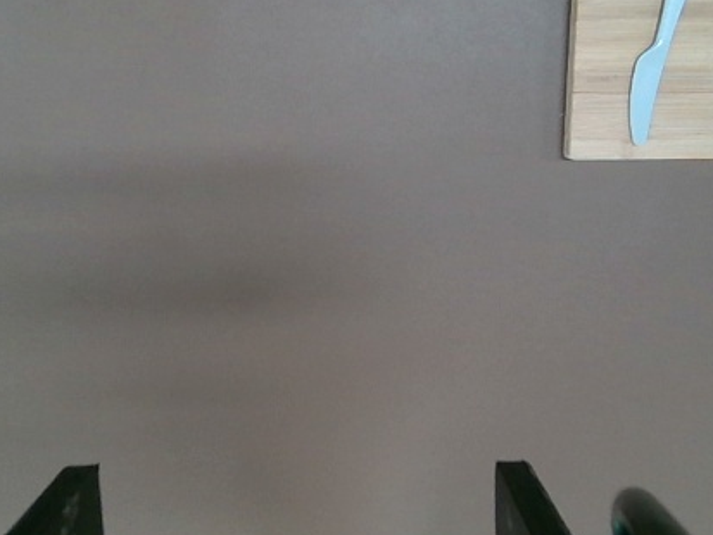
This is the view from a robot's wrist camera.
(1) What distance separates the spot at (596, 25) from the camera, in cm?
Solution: 52.6 cm
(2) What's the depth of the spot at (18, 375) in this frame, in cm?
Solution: 61.7 cm
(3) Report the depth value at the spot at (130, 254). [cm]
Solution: 58.6 cm
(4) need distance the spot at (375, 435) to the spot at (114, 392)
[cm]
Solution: 24.7 cm
